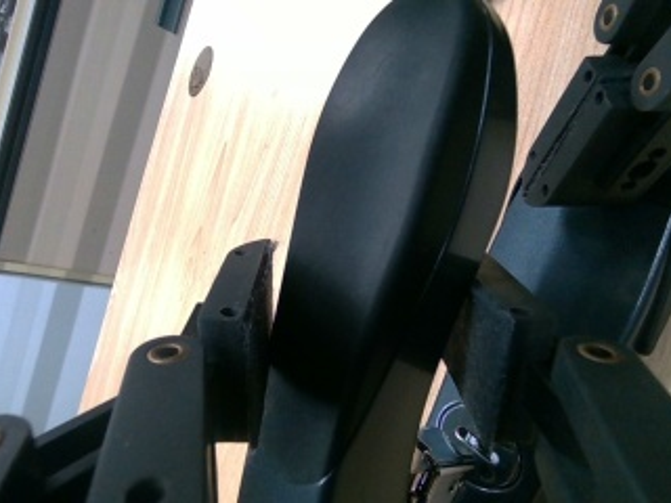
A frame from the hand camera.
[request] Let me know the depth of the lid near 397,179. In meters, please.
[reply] 0.063 meters
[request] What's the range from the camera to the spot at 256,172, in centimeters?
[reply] 31.1 centimeters
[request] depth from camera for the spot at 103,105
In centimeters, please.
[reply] 132.5 centimeters
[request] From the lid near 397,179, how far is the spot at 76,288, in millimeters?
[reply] 1473 millimeters
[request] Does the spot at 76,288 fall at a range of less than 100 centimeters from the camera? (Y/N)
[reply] N
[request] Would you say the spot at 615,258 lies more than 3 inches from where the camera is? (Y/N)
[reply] Y
